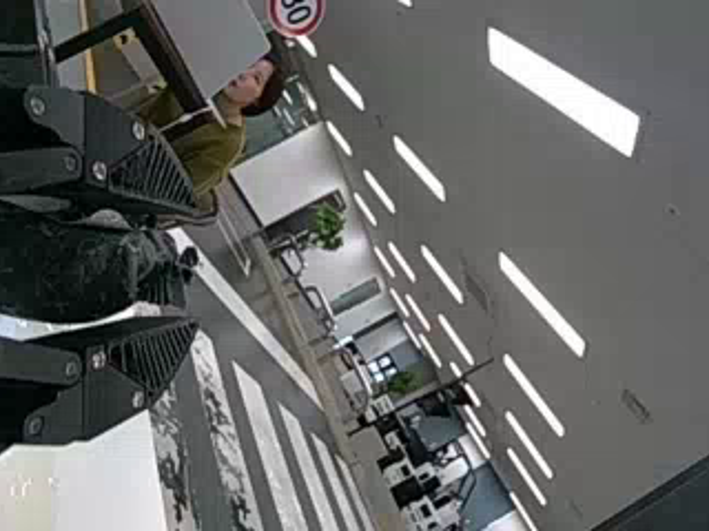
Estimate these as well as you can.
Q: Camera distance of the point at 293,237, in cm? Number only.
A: 787.2
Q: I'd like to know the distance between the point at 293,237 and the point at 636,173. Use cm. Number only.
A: 585.9
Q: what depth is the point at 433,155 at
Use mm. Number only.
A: 5296
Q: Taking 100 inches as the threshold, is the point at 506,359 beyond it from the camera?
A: yes
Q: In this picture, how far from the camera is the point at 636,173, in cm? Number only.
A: 258.3
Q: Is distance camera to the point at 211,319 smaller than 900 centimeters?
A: yes
